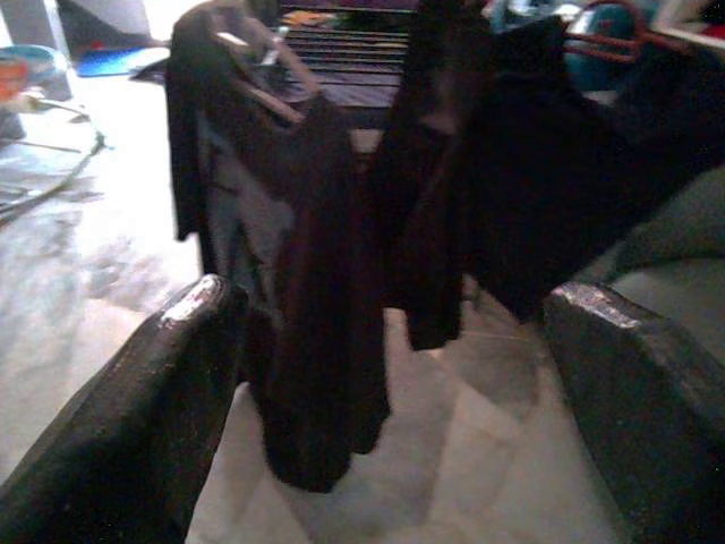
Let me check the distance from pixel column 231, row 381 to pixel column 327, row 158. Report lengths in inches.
11.8 in
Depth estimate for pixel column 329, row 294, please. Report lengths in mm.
438 mm
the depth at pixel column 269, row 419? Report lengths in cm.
81.2 cm
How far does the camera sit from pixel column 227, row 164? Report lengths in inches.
20.2 in
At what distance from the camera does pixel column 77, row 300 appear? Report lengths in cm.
110.5 cm
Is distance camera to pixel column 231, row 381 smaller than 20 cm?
yes
